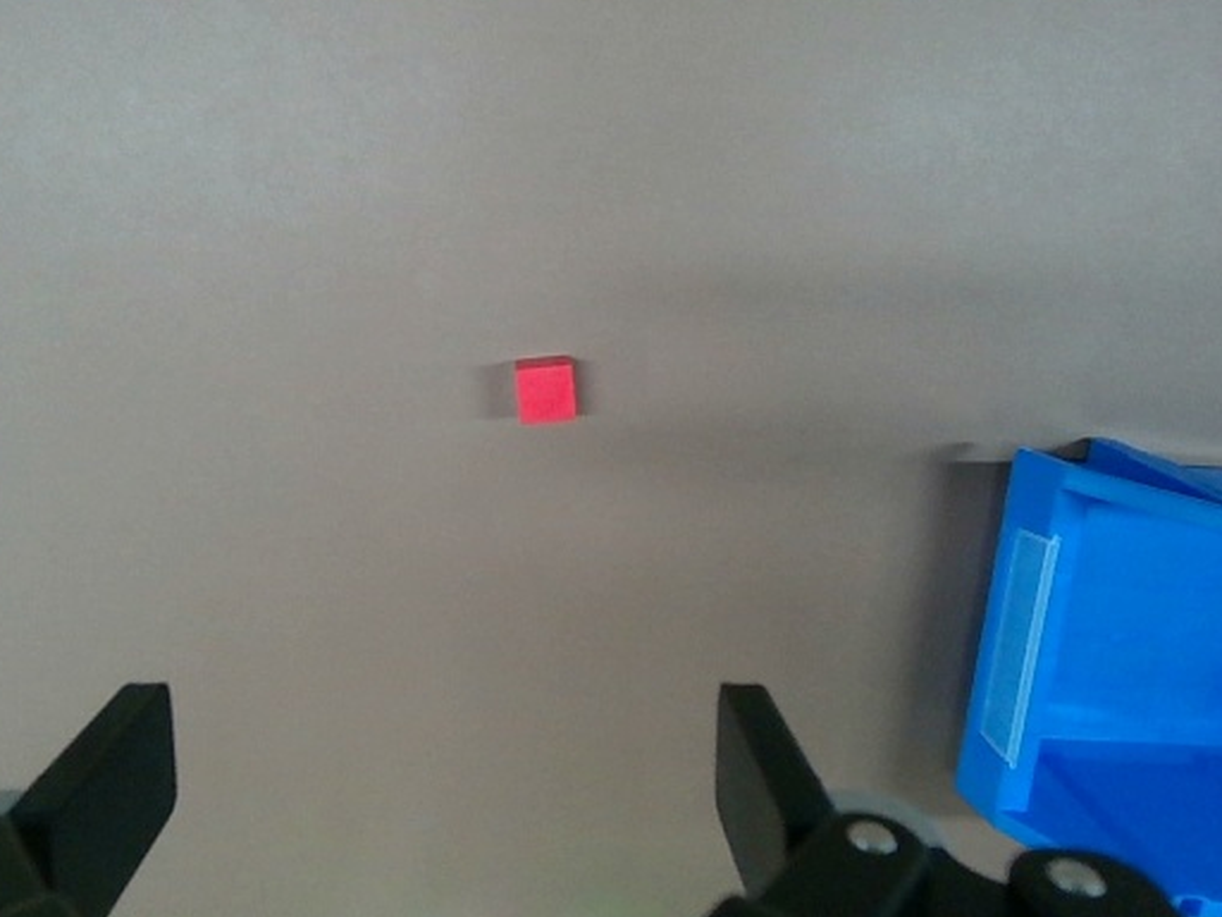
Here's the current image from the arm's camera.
### Is the small red cube at column 542, row 378 small enough across to fit a 7cm opening?
yep

